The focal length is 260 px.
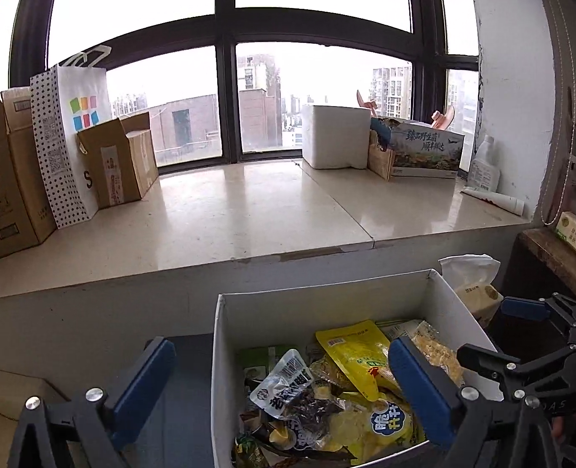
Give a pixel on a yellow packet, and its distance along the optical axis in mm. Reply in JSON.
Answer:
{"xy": [352, 360], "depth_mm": 256}

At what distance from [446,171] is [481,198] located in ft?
0.550

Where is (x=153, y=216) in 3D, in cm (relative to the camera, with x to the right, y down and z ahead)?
(-26.4, -4.1, 46.3)

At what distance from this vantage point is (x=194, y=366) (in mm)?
320

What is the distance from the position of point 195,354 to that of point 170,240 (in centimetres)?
18.1

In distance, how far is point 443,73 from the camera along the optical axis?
0.713 meters

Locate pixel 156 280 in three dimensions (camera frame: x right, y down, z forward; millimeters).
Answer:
(-177, 59, 312)

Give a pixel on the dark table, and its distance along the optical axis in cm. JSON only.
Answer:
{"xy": [179, 427], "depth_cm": 23.3}

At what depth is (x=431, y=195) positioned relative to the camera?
553mm

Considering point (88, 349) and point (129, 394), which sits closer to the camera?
point (129, 394)

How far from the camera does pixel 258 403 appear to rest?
20.4cm

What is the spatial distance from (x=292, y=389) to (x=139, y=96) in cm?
87.5

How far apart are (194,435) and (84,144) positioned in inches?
24.57

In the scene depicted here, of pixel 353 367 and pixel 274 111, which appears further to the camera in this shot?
pixel 274 111

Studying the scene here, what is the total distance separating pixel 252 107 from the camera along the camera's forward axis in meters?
0.761

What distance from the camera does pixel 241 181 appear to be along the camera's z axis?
61.4 centimetres

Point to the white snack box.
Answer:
(221, 376)

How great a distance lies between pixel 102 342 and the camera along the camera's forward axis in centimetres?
33.5

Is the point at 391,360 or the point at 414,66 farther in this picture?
the point at 414,66

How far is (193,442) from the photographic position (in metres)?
0.218
